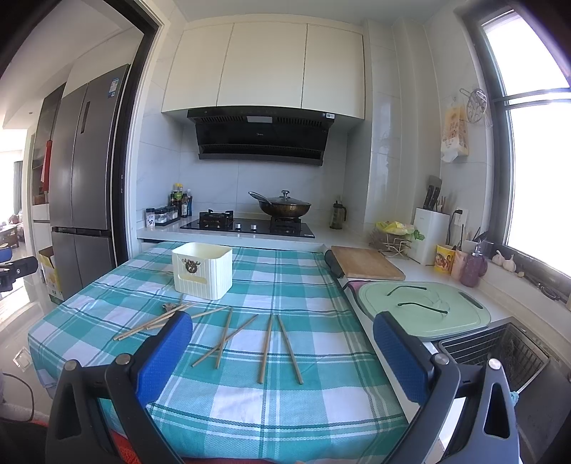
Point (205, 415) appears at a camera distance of 24.0 cm.
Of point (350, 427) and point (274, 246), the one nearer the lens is point (350, 427).
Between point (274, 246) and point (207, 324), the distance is 64.3 cm.
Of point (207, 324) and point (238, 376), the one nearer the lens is point (238, 376).
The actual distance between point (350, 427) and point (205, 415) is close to 21.8 cm.
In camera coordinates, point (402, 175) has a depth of 101.8 cm.
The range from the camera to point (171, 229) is 110.9 cm.
